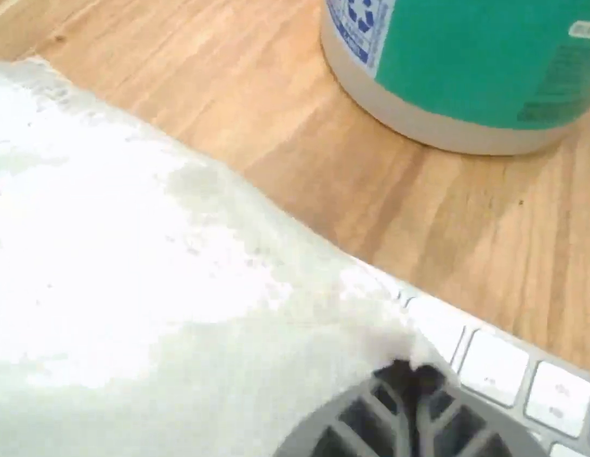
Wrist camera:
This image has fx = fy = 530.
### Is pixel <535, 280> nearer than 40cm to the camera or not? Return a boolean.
true

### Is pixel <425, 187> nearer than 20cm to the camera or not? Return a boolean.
true

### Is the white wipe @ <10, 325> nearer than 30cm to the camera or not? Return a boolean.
true

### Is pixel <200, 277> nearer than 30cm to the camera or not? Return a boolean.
true

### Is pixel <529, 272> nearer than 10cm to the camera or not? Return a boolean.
false

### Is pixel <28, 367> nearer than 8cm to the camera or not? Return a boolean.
false

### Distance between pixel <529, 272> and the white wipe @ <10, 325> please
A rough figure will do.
Just about 14cm.

